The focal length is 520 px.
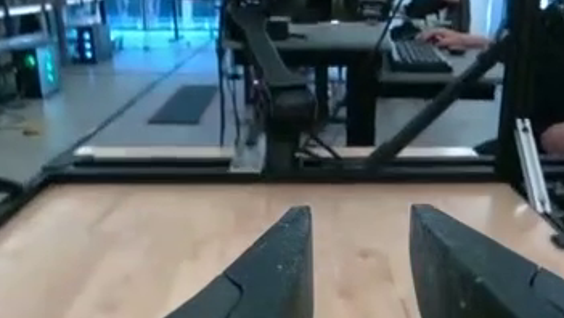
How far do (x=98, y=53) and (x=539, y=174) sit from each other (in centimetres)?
519.9

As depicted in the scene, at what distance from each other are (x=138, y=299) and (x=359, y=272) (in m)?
0.235

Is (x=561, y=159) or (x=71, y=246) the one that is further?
(x=561, y=159)

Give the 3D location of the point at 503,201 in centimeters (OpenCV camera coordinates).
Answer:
(32.3, 6.2, 74.5)

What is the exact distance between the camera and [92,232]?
0.687 meters

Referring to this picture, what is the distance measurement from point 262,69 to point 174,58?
4904 millimetres

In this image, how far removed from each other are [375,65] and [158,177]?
68.9 centimetres

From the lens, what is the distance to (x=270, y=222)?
700mm

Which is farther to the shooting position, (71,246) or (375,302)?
(71,246)

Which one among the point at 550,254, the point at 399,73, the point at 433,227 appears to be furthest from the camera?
the point at 399,73

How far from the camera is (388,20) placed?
61.4 centimetres

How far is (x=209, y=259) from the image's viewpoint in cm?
61.5

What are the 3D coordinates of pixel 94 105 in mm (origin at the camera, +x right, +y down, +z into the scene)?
(-1681, -488, 4736)

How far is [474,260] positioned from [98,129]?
3944 mm

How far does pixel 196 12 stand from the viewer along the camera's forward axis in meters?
5.318

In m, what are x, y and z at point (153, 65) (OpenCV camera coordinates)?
(-1.327, -0.980, 5.427)

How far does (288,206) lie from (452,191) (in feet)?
0.832

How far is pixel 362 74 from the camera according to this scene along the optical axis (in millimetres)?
1291

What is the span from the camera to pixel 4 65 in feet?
15.310

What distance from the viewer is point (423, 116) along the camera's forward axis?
0.829 meters

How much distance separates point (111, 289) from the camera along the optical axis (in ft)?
1.850

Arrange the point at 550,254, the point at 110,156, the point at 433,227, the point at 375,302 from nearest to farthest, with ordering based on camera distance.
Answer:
the point at 433,227
the point at 375,302
the point at 550,254
the point at 110,156

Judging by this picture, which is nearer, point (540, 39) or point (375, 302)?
point (375, 302)
